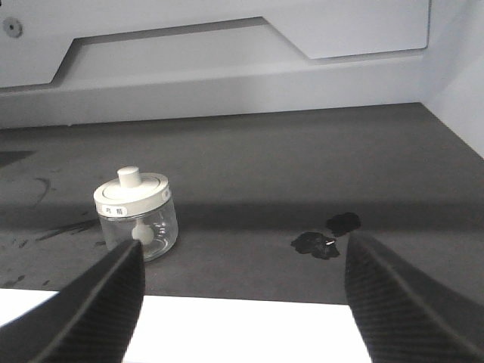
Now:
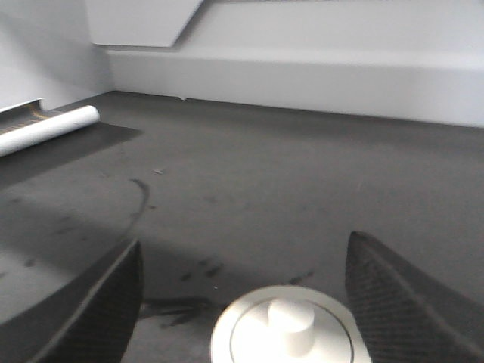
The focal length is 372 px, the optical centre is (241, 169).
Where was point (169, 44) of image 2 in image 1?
[49, 81]
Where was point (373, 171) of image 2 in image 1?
[213, 144]
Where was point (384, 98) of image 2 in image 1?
[224, 101]
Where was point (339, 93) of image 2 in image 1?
[193, 102]
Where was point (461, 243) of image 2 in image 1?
[254, 166]
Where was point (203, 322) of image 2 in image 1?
[97, 227]
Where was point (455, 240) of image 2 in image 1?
[251, 166]
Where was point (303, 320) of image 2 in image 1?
[133, 170]
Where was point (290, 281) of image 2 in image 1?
hidden
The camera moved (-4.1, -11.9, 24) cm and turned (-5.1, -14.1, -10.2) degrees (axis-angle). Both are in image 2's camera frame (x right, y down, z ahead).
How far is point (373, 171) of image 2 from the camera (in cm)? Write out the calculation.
Match in image 1: (213, 144)
Lens distortion: small
With the camera's turn undone = (213, 144) rotated by (5.1, 14.1, 10.2) degrees = (313, 113)
Parallax in x = 313 − 373 = -60 px
Pixels from centre = 313 − 241 = 72 px
Depth = (focal length × move right − pixels from centre × move ahead) ÷ parallax = (372 × (-4.1) − 72 × 24) ÷ (-60) = (-1525.2 − 1728) ÷ (-60) = -3253.2 ÷ (-60) = 54.2 cm
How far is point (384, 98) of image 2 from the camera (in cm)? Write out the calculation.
Match in image 1: (224, 101)
Lens distortion: small
With the camera's turn undone = (224, 101) rotated by (5.1, 14.1, 10.2) degrees = (333, 70)
Parallax in x = 333 − 384 = -51 px
Pixels from centre = 333 − 241 = 92 px
Depth = (focal length × move right − pixels from centre × move ahead) ÷ parallax = (372 × (-4.1) − 92 × 24) ÷ (-51) = (-1525.2 − 2208) ÷ (-51) = -3733.2 ÷ (-51) = 73.2 cm
